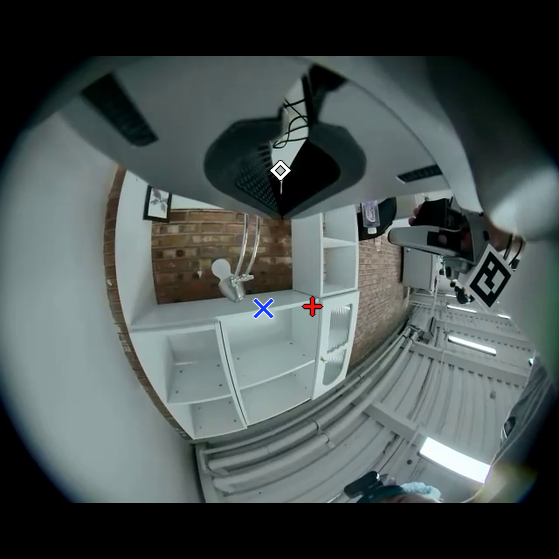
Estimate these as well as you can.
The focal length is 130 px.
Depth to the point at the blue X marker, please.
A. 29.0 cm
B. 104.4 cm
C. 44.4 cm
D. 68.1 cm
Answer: C. 44.4 cm
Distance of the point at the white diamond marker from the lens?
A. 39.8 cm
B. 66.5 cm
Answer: A. 39.8 cm
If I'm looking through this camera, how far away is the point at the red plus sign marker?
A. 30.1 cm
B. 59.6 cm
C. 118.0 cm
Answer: B. 59.6 cm
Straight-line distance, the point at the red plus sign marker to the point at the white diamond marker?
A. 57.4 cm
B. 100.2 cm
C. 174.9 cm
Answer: A. 57.4 cm
